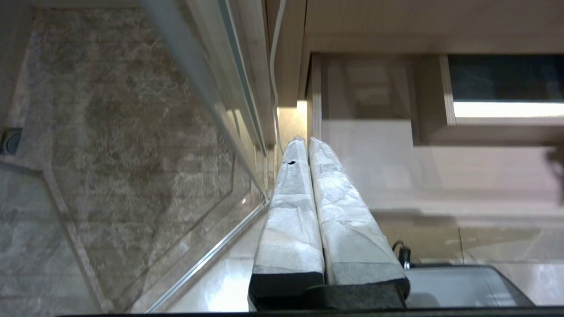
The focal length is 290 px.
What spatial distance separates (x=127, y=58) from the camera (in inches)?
36.82

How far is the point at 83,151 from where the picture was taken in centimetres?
85.5

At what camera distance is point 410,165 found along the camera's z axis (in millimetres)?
627

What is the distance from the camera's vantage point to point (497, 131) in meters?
0.582

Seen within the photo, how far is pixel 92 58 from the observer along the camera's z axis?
3.077 feet

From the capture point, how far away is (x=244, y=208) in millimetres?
808

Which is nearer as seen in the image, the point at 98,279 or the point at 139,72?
the point at 98,279

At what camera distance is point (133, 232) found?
0.792 metres

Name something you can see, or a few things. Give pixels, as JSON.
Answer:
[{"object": "glass shower panel", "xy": [210, 87]}]

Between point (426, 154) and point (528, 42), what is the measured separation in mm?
255

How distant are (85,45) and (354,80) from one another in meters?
0.885

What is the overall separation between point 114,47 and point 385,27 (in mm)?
880

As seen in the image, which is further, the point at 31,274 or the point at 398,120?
the point at 398,120

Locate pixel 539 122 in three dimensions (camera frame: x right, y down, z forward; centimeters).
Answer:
(48.4, -6.7, 54.5)

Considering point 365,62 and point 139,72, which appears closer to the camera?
point 365,62

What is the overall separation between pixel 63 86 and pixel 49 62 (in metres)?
0.107

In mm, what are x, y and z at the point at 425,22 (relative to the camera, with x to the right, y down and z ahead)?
(215, -205, 437)

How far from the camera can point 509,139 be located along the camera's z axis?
636 mm
